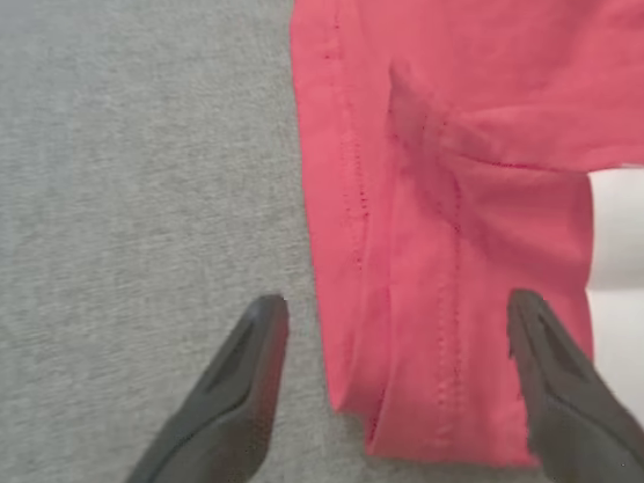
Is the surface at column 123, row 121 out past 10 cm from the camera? yes
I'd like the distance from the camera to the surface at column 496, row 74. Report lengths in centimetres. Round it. 17
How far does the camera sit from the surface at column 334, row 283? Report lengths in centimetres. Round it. 14
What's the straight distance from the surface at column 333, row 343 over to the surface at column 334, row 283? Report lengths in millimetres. 16
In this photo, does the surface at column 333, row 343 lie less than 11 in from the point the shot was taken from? yes
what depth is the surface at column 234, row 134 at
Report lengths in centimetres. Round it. 18
